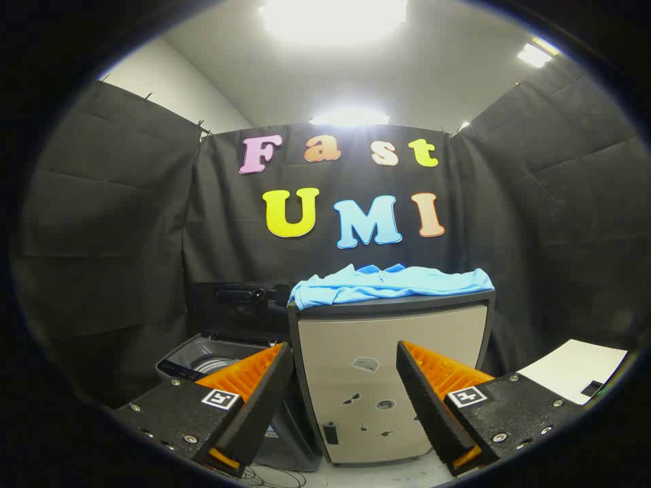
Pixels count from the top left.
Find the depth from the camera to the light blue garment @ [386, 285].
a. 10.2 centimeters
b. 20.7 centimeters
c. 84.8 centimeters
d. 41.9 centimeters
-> d
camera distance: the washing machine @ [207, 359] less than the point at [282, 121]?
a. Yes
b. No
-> a
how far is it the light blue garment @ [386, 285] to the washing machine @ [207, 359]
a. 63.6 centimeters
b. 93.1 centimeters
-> a
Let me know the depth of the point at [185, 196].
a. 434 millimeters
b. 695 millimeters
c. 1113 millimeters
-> c
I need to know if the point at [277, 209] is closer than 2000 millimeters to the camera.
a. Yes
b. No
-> a
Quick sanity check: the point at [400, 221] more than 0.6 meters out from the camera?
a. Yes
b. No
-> a
